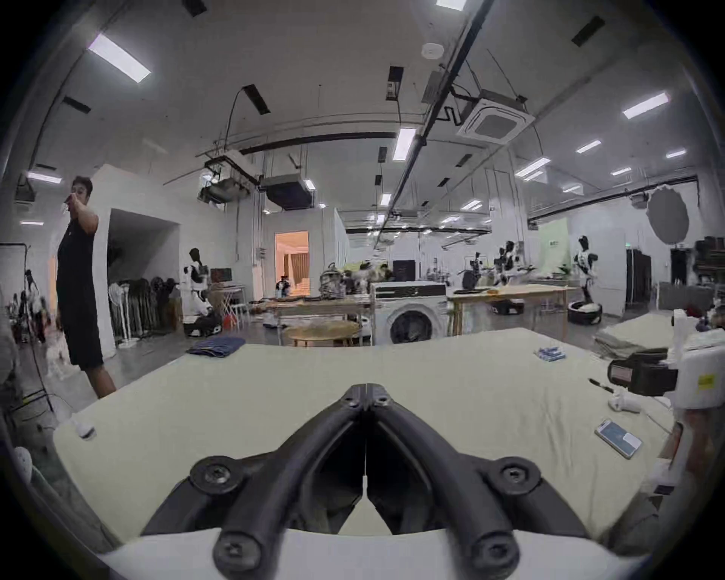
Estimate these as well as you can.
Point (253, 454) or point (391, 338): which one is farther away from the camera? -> Looks like point (391, 338).
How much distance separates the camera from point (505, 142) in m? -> About 2.78 m.
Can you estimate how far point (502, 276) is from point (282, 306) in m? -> About 4.72 m, straight-line.
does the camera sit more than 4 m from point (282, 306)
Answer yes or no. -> no
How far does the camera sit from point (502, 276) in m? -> Point (502, 276) sits about 4.31 m away.
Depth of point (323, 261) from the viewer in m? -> That's 6.71 m.
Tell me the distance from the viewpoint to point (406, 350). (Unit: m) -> I'd say 1.07 m.
